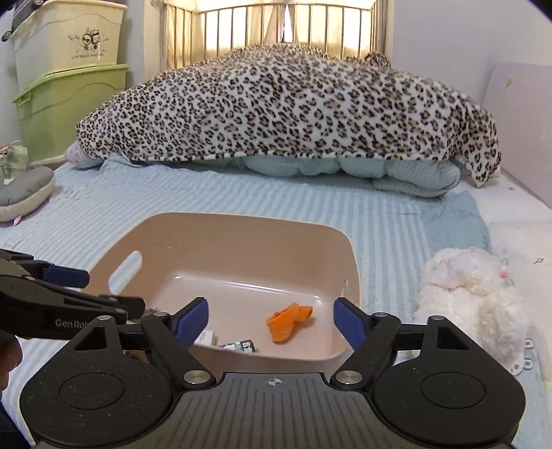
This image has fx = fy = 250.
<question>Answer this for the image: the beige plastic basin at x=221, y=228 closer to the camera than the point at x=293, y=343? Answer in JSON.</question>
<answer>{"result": false}</answer>
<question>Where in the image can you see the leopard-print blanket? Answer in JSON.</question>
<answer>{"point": [286, 107]}</answer>
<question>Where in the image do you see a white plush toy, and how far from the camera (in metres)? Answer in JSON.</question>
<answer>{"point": [473, 287], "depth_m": 0.253}</answer>
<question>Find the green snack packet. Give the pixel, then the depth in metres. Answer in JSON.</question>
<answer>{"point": null, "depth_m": null}</answer>
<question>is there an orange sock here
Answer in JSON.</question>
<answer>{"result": true}</answer>
